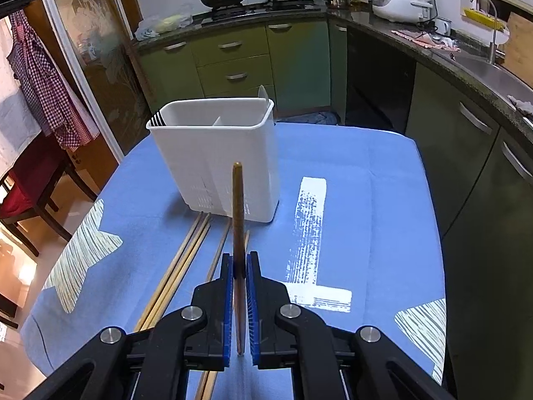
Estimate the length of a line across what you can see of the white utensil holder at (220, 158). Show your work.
True size: about 16.1 cm
Opposite edges: (207, 98), (227, 216)
Size in pixels = sqrt((227 - 207)^2 + (216 - 98)^2) = 120 px
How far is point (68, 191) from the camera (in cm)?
179.2
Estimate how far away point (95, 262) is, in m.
0.363
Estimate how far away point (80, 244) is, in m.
0.396
